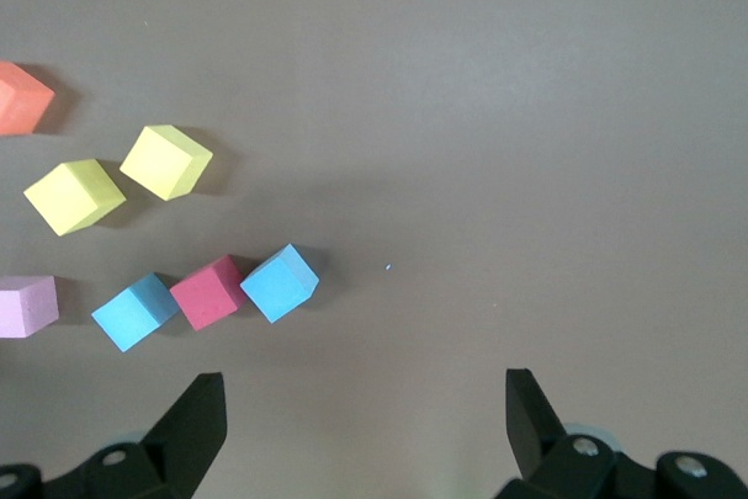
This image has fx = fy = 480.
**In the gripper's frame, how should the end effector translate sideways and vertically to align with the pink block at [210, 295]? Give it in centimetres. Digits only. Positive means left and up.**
20.5, -9.1

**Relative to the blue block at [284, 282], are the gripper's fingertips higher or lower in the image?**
lower

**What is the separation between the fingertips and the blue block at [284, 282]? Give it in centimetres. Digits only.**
40.8

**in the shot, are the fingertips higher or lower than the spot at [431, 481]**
higher

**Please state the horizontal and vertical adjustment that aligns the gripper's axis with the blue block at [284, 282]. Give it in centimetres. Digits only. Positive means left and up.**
11.7, -7.5

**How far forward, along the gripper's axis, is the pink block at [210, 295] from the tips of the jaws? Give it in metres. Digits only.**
0.389

